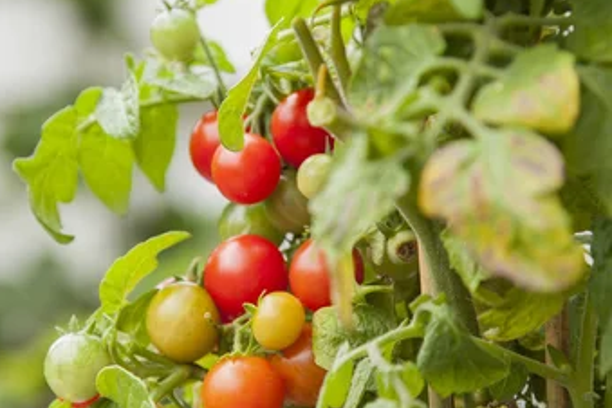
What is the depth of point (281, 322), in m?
1.160
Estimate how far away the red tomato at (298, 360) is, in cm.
117.6
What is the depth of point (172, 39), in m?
1.242
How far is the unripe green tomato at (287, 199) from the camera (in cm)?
120.4
